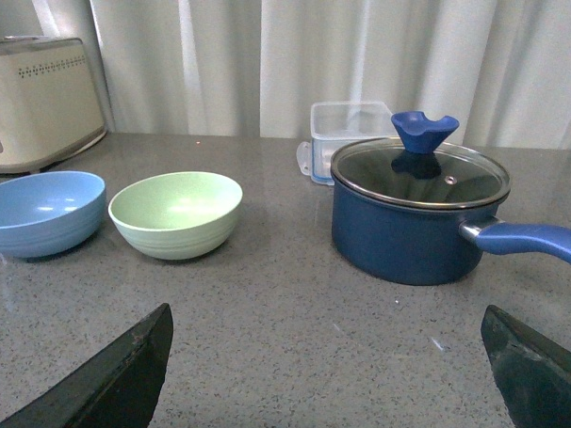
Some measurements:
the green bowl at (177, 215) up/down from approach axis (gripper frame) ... Down: 14 centimeters
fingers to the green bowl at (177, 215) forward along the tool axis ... 31 centimeters
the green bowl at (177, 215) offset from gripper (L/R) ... Left: 14 centimeters
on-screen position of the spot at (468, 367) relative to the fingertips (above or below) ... Below
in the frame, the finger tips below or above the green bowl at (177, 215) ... Below
